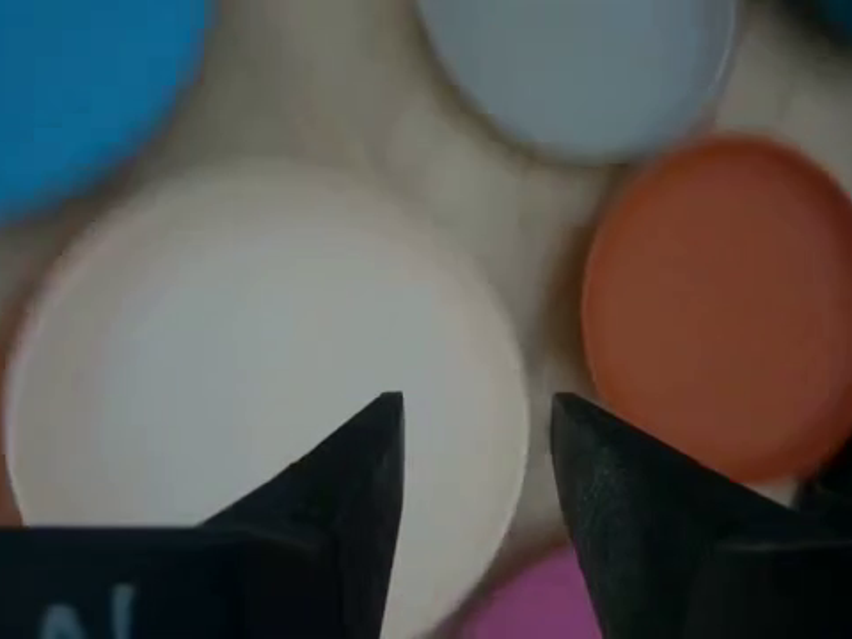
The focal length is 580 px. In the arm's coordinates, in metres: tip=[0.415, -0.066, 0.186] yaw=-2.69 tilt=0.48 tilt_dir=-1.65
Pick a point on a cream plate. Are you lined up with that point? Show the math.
Cream plate: pixel (256, 338)
Spot straight below the gripper: (362, 386)
Offset right in the image ≈ -0.050 m
Offset up in the image ≈ 0.022 m
Image right, in the arm's axes = (cos(yaw), sin(yaw)) = (cos(-2.69), sin(-2.69)) = (-0.900, -0.436)
Image up, in the arm's axes = (-sin(yaw), cos(yaw)) = (0.436, -0.900)
Move = offset right × image right + offset up × image up = -0.050 × (-0.900, -0.436) + 0.022 × (0.436, -0.900) = (0.055, 0.002) m
New position = tip + move = (0.415, -0.066) + (0.055, 0.002) = (0.470, -0.064) m
Length of the move = √(0.055² + 0.002²) = 0.055 m
Lined up (within 0.02 m)? 0.055 ≥ 0.02, so no
